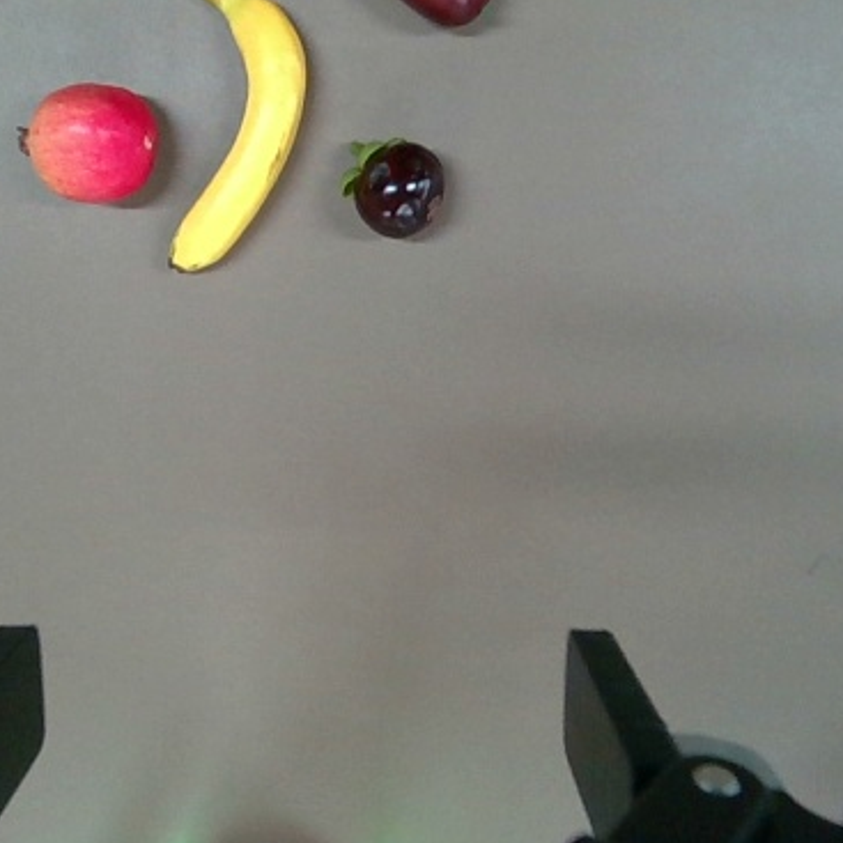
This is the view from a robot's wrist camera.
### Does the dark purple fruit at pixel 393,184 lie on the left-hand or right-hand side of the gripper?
Right.

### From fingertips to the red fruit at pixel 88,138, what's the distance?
Around 17.5 in.

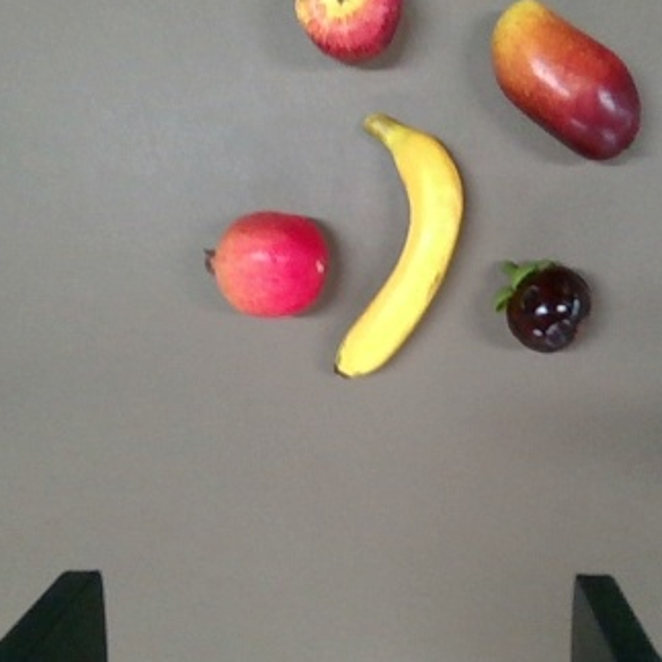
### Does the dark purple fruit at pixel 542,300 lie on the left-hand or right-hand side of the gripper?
Right.

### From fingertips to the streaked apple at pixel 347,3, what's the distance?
Around 17.3 in.

